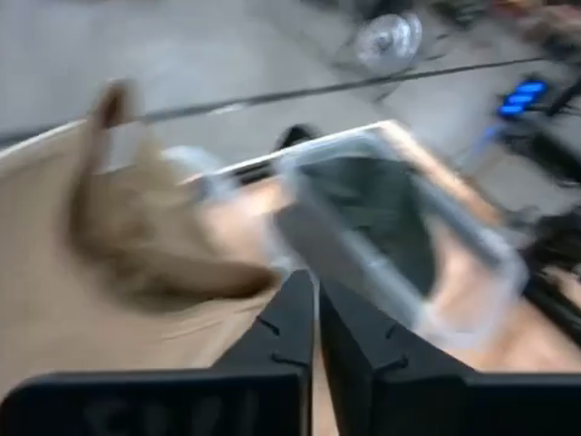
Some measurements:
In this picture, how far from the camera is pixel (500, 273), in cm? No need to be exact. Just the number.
45

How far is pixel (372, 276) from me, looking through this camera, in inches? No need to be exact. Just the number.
15

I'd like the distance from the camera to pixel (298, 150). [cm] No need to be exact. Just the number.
39

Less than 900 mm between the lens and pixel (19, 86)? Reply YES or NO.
NO

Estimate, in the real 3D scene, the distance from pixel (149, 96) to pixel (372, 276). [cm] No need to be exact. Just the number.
187

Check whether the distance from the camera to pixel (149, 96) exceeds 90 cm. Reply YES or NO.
YES

